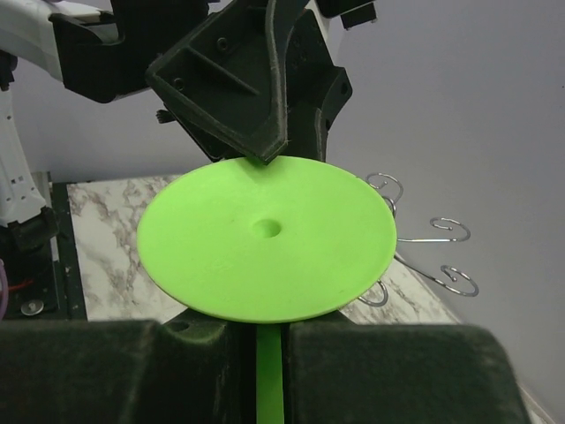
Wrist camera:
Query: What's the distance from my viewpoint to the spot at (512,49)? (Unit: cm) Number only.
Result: 60.7
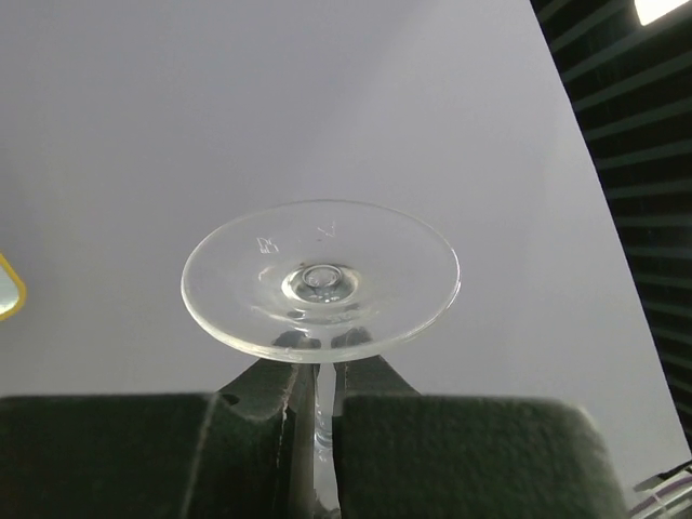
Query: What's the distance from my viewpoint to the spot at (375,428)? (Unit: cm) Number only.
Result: 3.2
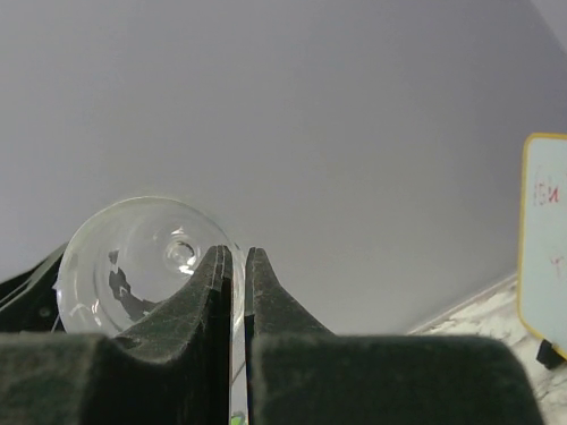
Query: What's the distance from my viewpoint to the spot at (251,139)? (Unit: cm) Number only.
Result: 75.3
